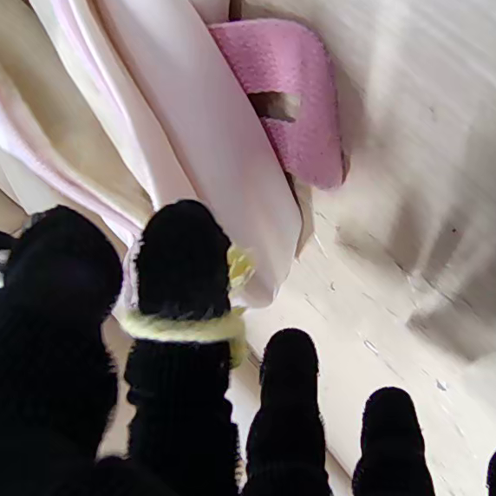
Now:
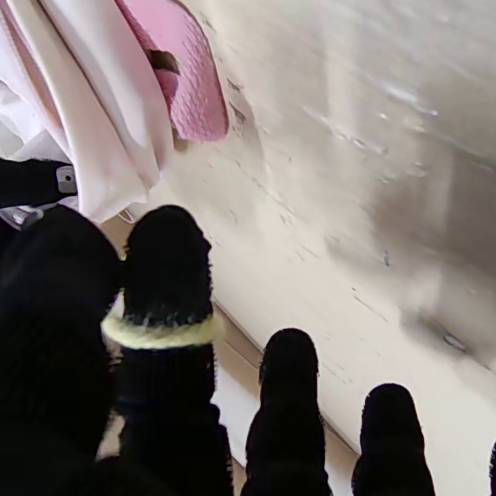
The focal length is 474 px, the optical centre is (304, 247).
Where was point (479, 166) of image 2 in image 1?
[393, 259]
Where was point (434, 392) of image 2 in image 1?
[358, 372]
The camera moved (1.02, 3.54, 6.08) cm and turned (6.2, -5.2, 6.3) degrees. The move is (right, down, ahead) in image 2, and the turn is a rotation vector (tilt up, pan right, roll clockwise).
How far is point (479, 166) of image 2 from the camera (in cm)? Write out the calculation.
In image 1: (393, 259)
Lens distortion: small
Without the rotation = (393, 259) rotated by (-6.2, 5.2, -6.3) degrees = (443, 299)
Shift in y = 299 - 166 = 133 px
Pixels from centre = 299 - 247 = 52 px
Depth = (focal length · move down - pixels from centre · move ahead) / shift = (474 · 3.54 - 52 · 6.08) / 133 = (1677.96 - 316.16) / 133 = 1361.8 / 133 = 10.2 cm
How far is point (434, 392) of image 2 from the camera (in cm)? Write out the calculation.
In image 1: (358, 372)
Lens distortion: small
Without the rotation = (358, 372) rotated by (-6.2, 5.2, -6.3) degrees = (422, 422)
Shift in y = 422 - 392 = 30 px
Pixels from centre = 422 - 247 = 175 px
Depth = (focal length · move down - pixels from centre · move ahead) / shift = (474 · 3.54 - 175 · 6.08) / 30 = (1677.96 - 1064) / 30 = 613.96 / 30 = 20.5 cm
